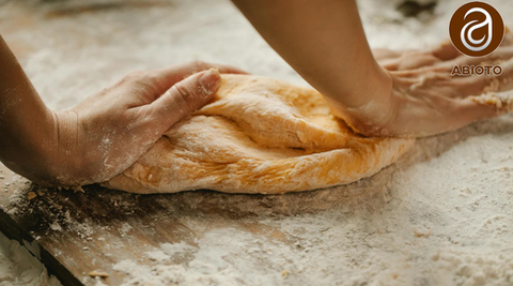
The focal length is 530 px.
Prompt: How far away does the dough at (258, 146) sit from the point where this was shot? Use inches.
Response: 18.5

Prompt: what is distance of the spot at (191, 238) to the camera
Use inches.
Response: 16.3

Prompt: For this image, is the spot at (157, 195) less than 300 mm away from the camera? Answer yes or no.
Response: No.

